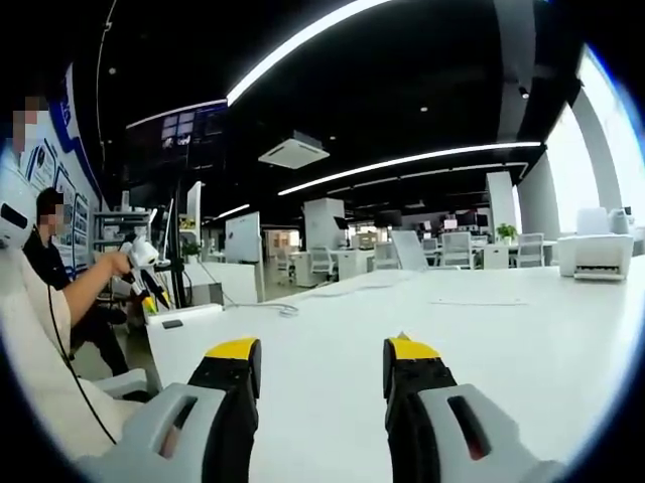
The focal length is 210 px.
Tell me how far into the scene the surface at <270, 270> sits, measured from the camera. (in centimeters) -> About 510.9 centimeters.
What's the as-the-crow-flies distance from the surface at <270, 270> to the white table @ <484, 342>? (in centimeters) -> About 512.5 centimeters.
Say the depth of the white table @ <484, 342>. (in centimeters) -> Estimated at 23.9 centimeters.
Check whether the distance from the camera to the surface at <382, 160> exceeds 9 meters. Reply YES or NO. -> NO
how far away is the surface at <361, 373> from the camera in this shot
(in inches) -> Approximately 9.3 inches.
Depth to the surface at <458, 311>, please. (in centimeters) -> The surface at <458, 311> sits about 40.2 centimeters away.
